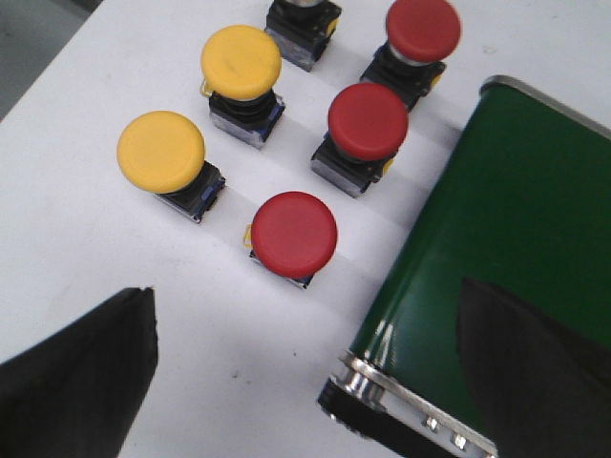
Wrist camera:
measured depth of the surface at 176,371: 10.1 inches
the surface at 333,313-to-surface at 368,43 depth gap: 1.7 inches
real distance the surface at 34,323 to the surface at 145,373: 7.7 inches
